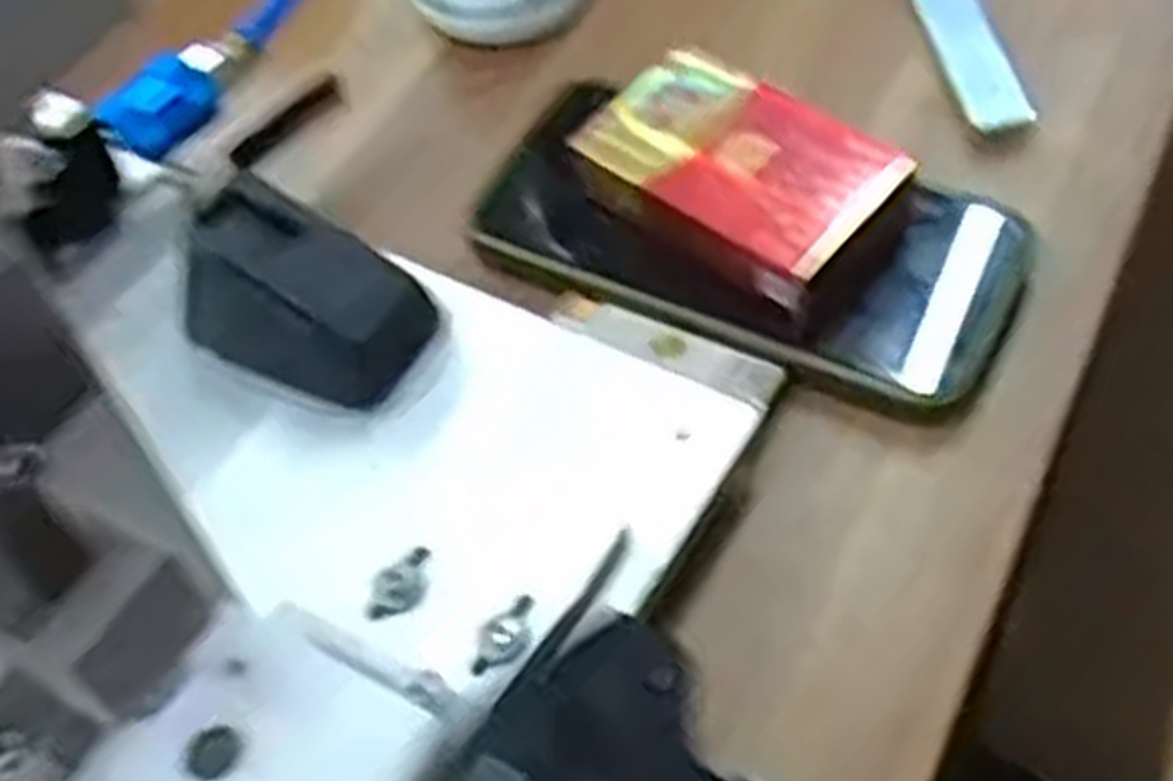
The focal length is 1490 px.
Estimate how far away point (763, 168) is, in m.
0.435
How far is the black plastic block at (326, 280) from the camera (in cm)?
40.8
